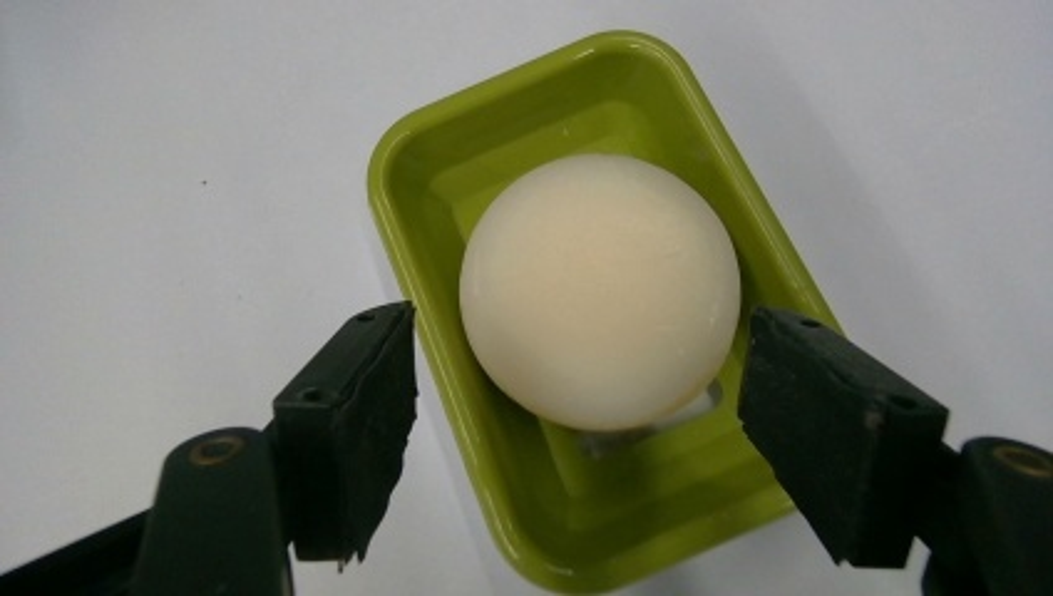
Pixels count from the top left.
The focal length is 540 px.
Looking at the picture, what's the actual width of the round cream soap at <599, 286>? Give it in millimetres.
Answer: 65 mm.
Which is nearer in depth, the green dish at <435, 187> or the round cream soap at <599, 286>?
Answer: The round cream soap.
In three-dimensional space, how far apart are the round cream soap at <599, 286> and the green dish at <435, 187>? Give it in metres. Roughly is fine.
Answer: 0.07 m.
